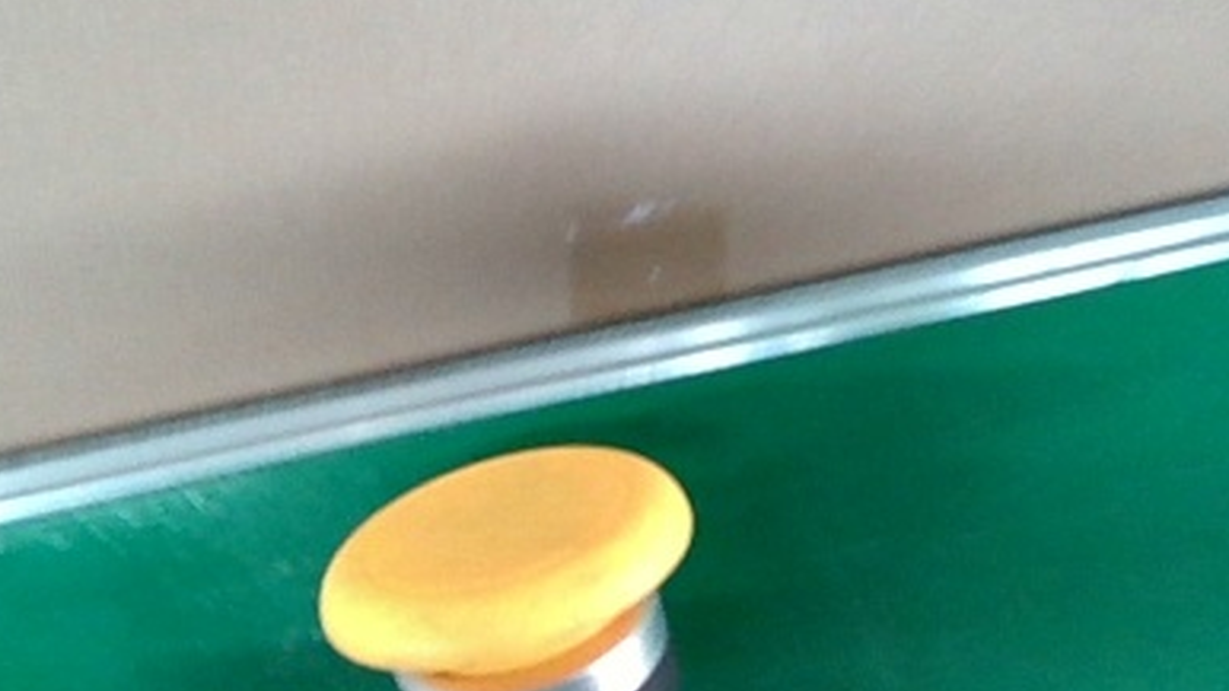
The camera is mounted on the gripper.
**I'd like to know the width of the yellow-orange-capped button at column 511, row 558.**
4.1 centimeters

